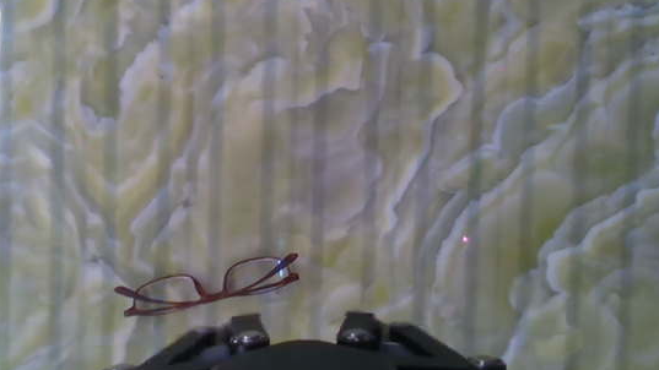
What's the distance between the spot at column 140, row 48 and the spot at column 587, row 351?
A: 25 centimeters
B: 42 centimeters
B
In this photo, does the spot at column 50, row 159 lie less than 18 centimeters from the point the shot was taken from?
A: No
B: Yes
A
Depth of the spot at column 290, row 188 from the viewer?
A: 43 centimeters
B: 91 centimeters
A
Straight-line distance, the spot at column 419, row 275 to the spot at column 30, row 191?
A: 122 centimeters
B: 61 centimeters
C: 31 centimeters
C
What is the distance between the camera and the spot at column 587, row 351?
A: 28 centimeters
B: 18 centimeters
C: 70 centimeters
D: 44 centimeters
D
